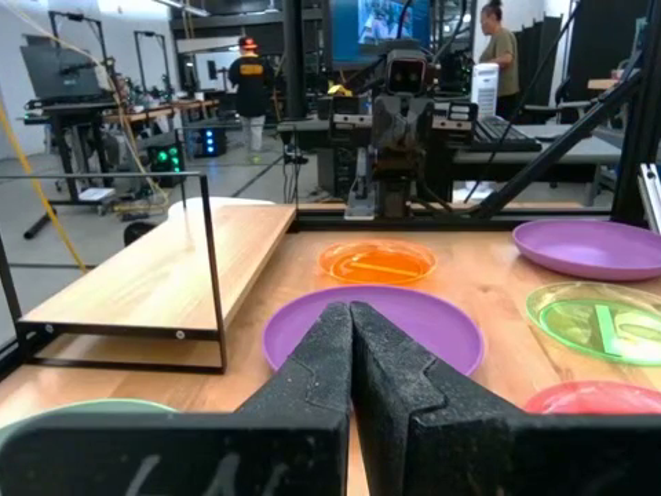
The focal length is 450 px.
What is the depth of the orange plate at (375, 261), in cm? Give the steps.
Physical span ≈ 15.8 cm
Opposite edges: (318, 262), (435, 262)
Span in pixels = 435 - 318 = 117 px
Depth = focal length · physical span / span in pixels = 450 · 15.8 / 117 = 60.8 cm
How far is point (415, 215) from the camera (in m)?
0.77
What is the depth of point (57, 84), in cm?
386.9
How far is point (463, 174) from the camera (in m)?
1.07
